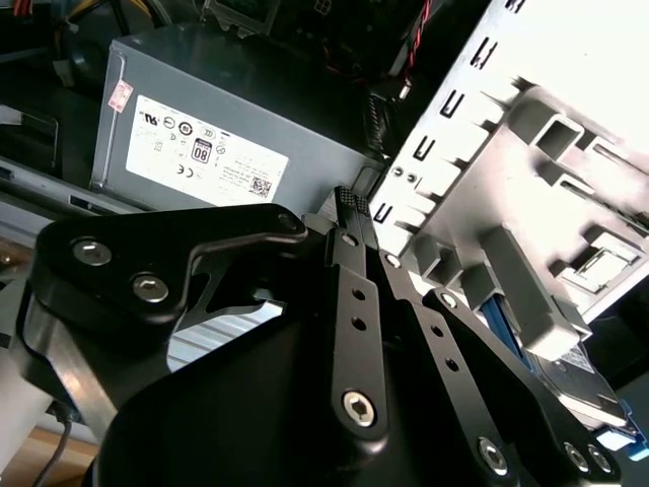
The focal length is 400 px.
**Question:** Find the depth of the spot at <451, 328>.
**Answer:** The spot at <451, 328> sits about 109 mm away.

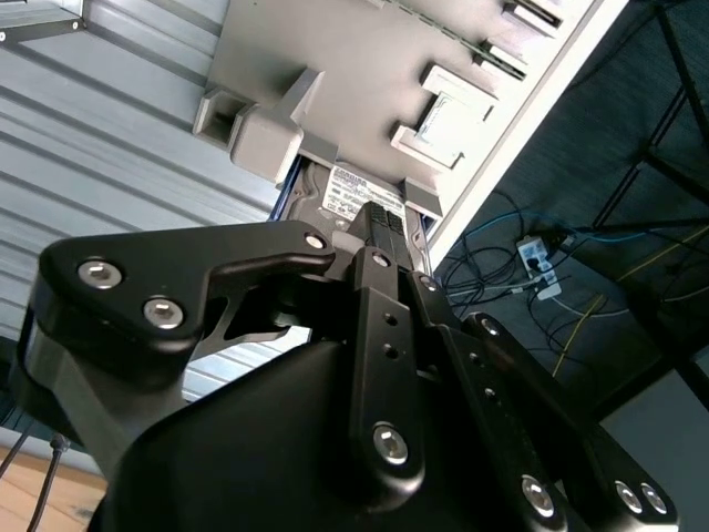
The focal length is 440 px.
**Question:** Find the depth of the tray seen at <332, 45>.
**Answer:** The tray seen at <332, 45> sits about 309 mm away.

